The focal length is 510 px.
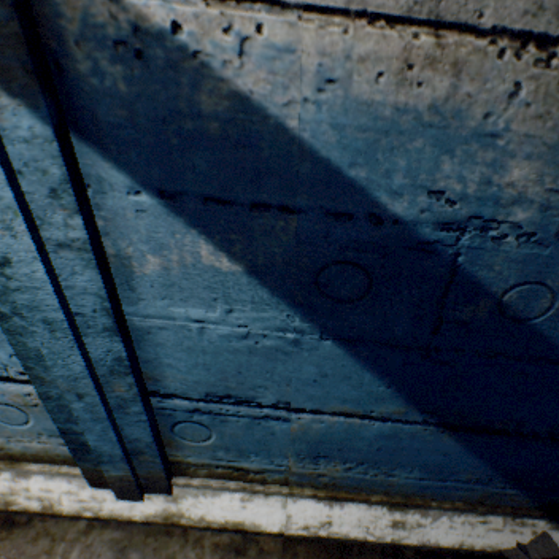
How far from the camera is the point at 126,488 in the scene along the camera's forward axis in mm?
1679

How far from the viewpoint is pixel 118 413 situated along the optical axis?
1.41 meters

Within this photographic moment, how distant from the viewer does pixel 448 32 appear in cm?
67

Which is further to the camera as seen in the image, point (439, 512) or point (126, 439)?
point (439, 512)

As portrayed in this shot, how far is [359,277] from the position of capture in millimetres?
997

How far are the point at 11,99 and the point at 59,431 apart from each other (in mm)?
995

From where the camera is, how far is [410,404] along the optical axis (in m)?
1.27

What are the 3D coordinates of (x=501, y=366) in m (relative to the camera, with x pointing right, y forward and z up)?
(0.52, 1.11, -0.20)

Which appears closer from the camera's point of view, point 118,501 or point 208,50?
point 208,50

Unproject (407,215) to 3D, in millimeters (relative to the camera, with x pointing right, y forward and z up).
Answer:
(231, 878, 114)

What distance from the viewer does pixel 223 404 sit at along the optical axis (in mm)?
1383

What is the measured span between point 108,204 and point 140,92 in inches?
9.4

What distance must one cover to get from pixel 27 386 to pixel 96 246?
0.62 meters

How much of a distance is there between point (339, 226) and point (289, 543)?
4.09 feet

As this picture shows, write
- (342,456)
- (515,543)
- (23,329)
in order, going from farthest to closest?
(515,543) > (342,456) > (23,329)

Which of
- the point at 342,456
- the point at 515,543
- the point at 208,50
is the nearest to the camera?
the point at 208,50

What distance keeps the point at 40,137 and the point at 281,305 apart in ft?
1.70

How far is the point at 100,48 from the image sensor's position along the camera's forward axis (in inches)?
30.7

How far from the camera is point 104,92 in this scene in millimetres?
827

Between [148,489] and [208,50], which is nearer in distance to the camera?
[208,50]

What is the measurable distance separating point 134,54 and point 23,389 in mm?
1026

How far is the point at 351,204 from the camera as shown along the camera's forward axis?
2.90ft

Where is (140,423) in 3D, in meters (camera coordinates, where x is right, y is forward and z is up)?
(-0.35, 1.43, -0.38)
